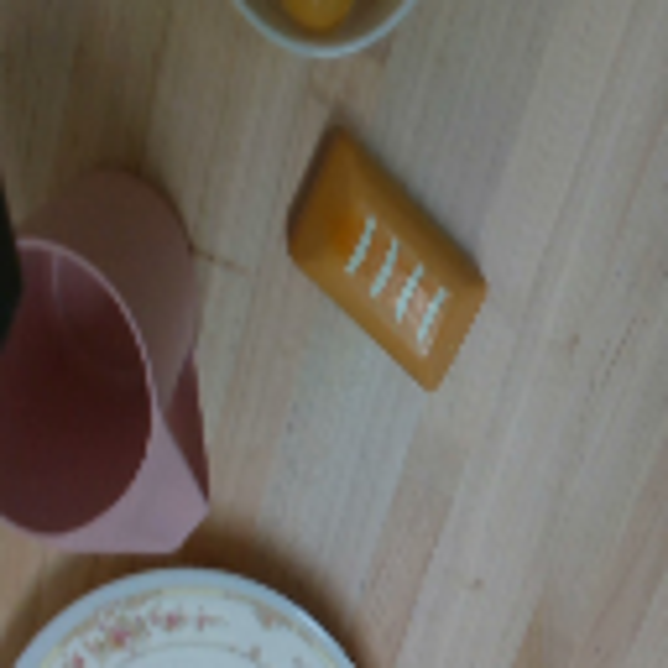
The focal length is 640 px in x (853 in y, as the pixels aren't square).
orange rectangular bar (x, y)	<388, 258>
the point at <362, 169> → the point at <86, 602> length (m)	0.226
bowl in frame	YES
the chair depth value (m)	not in this picture
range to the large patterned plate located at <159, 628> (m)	0.357
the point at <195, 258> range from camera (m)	0.328
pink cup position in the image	<101, 352>
